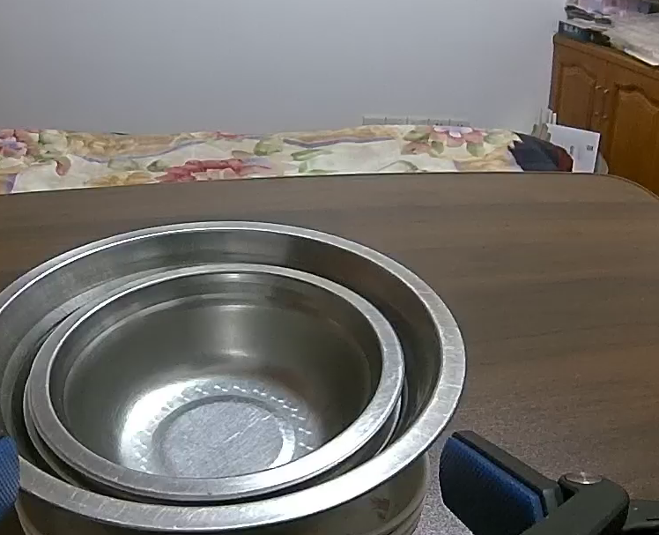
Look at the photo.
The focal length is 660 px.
(1) Between the spot at (381, 63) and the spot at (23, 6), which is further from where the shot was taken?
Solution: the spot at (381, 63)
(2) quick q: the spot at (402, 372) under 10 centimetres from the cam?
Solution: no
(3) Which is farther away in this picture, the spot at (65, 298) or the spot at (395, 82)?
Solution: the spot at (395, 82)
(4) Can you estimate how far the spot at (381, 63) is from the spot at (395, 82)? Roughly is fine. Write numbers in words.
Solution: nine centimetres
(5) the camera and the spot at (162, 525) less than 30 centimetres apart?
Solution: yes
(6) Find out if the spot at (23, 89) is farther than 300 centimetres from the camera
Solution: no
